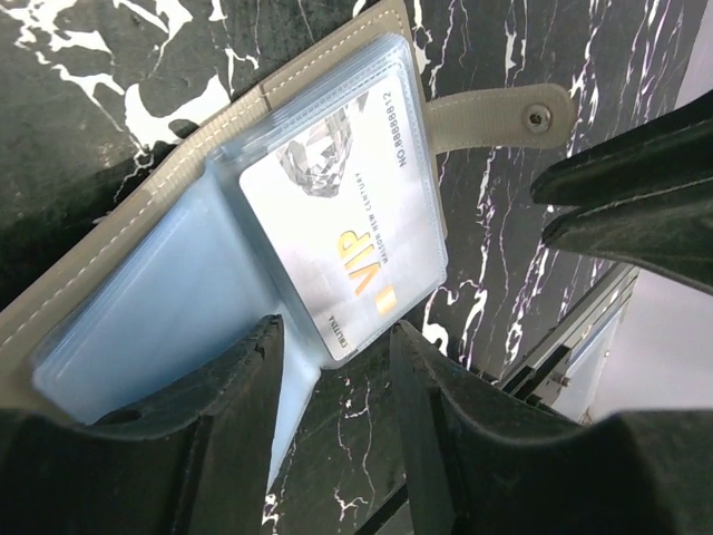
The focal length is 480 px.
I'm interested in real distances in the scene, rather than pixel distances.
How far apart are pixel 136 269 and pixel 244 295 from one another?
3.3 cm

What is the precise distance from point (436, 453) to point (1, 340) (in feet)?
0.28

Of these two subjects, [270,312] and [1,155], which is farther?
[270,312]

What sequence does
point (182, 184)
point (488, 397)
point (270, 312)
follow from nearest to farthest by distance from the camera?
1. point (488, 397)
2. point (182, 184)
3. point (270, 312)

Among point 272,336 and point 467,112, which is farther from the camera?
point 467,112

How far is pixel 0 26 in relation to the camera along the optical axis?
85 millimetres

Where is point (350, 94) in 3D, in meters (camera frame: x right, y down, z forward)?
(-0.002, -0.046, 0.129)

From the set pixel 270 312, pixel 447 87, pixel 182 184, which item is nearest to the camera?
pixel 182 184

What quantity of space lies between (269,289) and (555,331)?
1.207 feet

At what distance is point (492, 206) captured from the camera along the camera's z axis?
0.840 feet

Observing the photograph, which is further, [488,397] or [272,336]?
[272,336]

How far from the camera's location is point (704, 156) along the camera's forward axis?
13.1cm

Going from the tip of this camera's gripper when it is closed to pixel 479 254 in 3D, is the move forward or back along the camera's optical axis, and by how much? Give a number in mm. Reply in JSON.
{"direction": "forward", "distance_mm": 115}

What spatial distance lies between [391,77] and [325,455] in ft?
0.54

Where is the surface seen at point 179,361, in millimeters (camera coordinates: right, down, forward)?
(-43, 23, 116)

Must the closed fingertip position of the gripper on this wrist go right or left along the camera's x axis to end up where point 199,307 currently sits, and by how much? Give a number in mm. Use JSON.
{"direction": "left", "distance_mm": 33}

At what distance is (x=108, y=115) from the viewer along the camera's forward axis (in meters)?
0.10

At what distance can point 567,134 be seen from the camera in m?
0.15

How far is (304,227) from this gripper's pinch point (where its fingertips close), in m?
0.03

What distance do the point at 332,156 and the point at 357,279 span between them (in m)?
0.04

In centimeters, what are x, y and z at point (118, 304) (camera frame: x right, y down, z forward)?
(-5.1, 0.8, 10.2)

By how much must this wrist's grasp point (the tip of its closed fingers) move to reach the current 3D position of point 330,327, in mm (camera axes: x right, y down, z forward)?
(-2, 0, 8)

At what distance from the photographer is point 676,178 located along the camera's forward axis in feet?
0.45

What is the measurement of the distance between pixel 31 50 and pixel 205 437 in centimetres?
8.0

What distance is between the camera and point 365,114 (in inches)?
5.27

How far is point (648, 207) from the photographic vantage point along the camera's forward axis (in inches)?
4.92

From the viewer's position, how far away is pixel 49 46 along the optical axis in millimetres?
91
